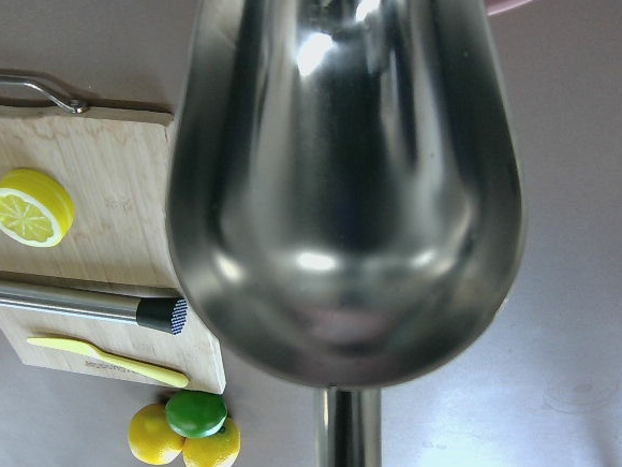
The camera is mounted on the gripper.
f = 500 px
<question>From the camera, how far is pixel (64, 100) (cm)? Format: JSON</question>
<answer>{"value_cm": 33.1}</answer>
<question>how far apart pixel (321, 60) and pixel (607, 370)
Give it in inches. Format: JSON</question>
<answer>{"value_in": 16.8}</answer>
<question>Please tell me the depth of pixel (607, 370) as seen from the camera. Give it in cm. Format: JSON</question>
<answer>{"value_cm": 43.7}</answer>
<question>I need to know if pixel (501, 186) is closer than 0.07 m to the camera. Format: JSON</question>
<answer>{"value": false}</answer>
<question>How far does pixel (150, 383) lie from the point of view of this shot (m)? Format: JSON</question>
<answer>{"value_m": 0.543}</answer>
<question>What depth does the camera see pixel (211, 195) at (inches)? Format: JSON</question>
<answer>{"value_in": 5.5}</answer>
